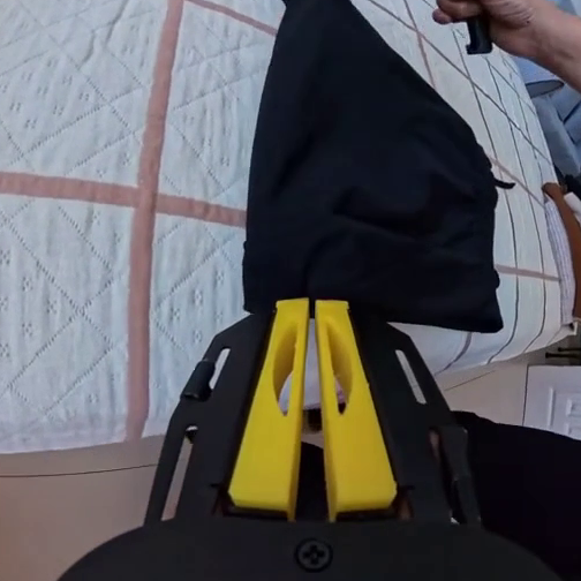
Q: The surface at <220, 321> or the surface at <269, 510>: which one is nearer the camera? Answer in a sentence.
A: The surface at <269, 510> is in front.
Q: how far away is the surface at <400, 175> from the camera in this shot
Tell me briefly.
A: Approximately 29.8 cm.
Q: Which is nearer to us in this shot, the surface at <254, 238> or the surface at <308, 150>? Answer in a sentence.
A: The closer one is the surface at <254, 238>.
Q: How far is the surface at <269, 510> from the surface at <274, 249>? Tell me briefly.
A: 17.5 cm
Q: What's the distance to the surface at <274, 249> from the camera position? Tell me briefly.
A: Close to 21.7 cm.
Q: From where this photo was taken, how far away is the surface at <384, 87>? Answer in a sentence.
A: That's 30.2 cm.
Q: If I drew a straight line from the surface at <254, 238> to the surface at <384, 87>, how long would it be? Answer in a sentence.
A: It's about 24.0 cm.
